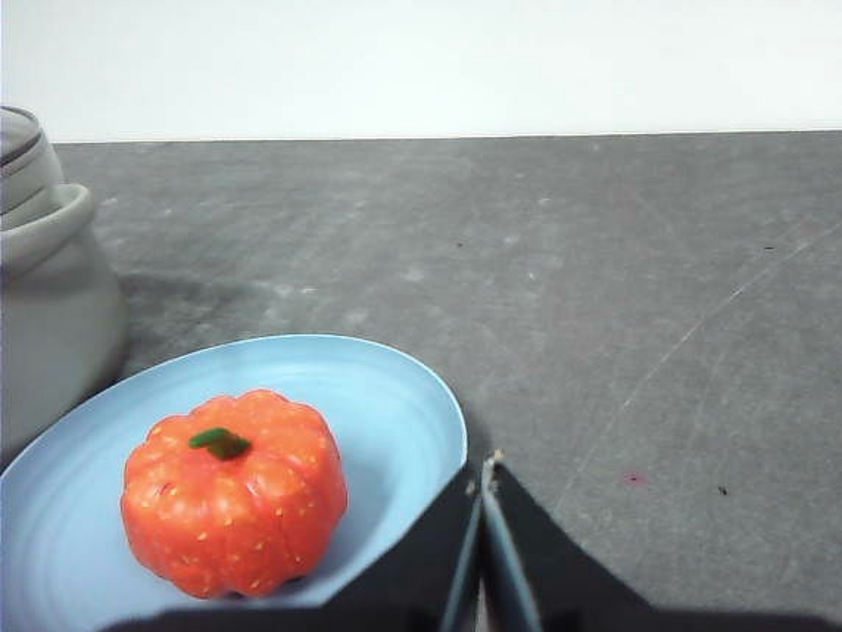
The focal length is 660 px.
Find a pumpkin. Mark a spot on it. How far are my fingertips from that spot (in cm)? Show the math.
Where the fingertips would meet: pixel (482, 479), depth ≈ 13.4 cm
Pumpkin: pixel (233, 494), depth ≈ 22.6 cm
Ahead = object depth − fingertip depth = 22.6 − 13.4 = 9.2 cm
Right of the fingertips ≈ -8.5 cm
Down from the fingertips ≈ 2.3 cm
Total distance = √(ahead² + right² + down²) = √(9.2² + (-8.5)² + 2.3²) = 12.7 cm
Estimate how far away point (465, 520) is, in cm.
10.2
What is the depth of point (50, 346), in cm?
30.3
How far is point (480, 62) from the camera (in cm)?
70.3
